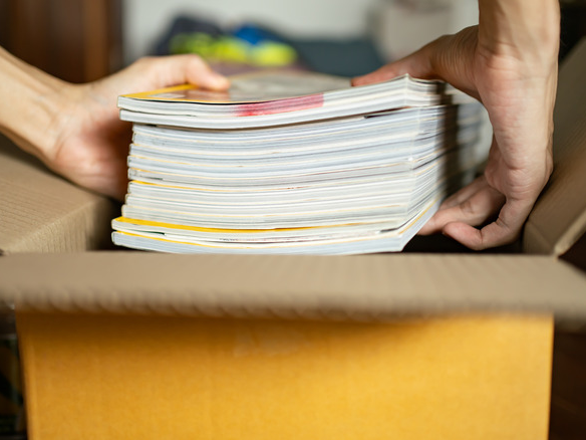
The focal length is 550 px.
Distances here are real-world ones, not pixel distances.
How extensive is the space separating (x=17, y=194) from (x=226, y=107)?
10.5 inches

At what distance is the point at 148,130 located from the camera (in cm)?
58

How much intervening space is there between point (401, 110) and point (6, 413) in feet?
2.23

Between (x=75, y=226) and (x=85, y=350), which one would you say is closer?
(x=85, y=350)

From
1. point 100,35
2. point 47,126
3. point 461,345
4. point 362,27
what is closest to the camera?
point 461,345

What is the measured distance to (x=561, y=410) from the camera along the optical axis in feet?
3.33

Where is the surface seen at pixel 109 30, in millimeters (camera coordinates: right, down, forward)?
(-1068, -1104, 3211)

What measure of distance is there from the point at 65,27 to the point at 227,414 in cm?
281

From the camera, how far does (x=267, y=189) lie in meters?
0.56

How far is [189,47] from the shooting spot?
123 inches

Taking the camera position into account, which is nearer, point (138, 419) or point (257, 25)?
point (138, 419)

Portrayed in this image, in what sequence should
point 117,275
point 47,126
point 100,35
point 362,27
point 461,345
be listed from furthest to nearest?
point 362,27 > point 100,35 > point 47,126 > point 461,345 > point 117,275

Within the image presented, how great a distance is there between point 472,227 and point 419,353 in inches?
9.3

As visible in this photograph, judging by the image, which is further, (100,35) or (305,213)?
(100,35)

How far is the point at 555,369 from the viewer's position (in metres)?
1.18

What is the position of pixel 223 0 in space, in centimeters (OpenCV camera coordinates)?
(-49, -154, 386)

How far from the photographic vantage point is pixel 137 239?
58 centimetres

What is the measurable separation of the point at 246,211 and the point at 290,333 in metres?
0.15

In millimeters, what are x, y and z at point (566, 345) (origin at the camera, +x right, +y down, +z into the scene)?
(644, 294, 1296)

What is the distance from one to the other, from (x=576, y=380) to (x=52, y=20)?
2.73 m

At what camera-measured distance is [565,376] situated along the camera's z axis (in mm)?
1149

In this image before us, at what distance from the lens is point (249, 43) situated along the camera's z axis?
3.28m

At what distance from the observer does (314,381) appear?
1.56ft
